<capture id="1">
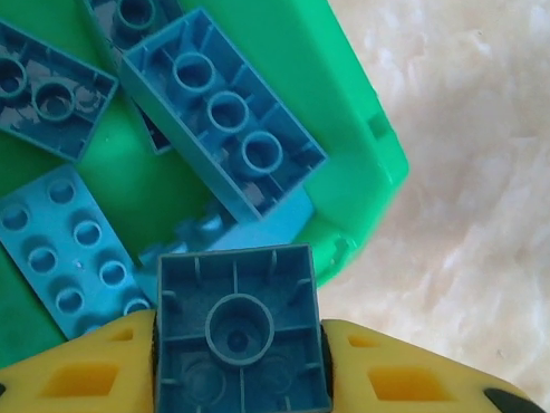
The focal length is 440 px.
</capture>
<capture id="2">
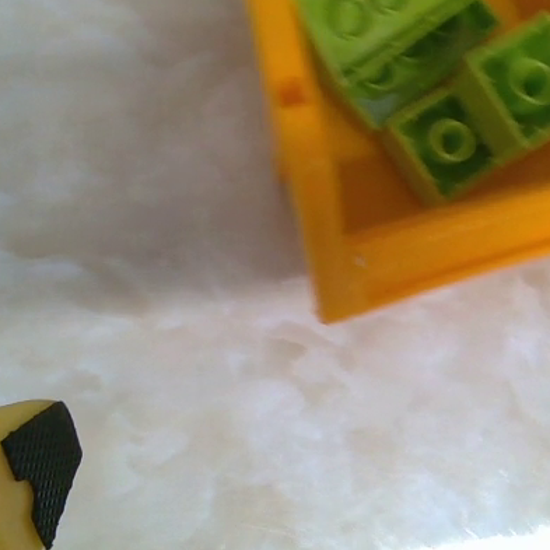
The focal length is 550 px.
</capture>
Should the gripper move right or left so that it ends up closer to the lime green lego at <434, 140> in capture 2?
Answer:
right
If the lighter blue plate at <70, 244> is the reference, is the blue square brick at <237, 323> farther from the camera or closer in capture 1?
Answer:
closer
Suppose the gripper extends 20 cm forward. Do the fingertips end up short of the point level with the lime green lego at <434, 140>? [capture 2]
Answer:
No
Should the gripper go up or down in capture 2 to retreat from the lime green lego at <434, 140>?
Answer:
down
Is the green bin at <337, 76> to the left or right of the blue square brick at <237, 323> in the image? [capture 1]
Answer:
right
